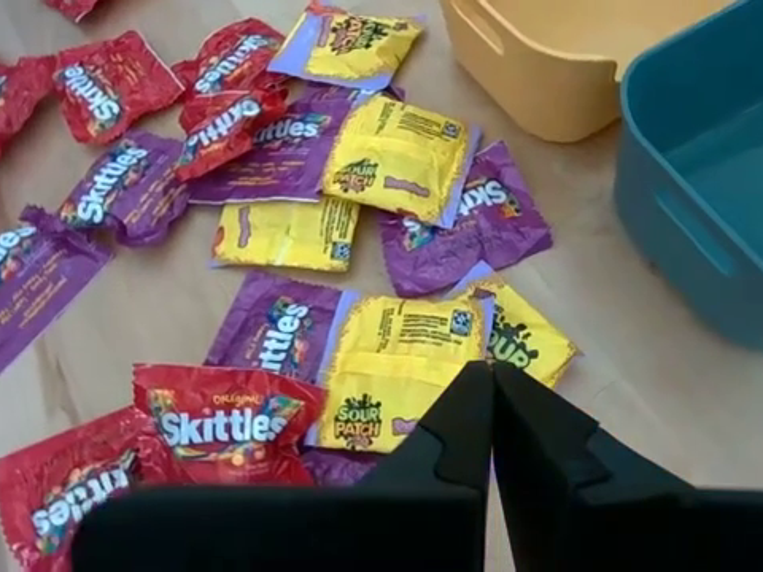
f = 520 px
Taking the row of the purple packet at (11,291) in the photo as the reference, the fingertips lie below it.
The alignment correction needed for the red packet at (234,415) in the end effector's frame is 9.9 cm left and 7.1 cm down.
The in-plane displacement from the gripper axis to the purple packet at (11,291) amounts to 24.5 cm left and 4.4 cm down.
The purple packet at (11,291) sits 27.8 cm from the camera.
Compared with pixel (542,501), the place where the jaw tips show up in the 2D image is higher.
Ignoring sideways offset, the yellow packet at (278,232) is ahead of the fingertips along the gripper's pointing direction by 17.6 cm.
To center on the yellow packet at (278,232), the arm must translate left.
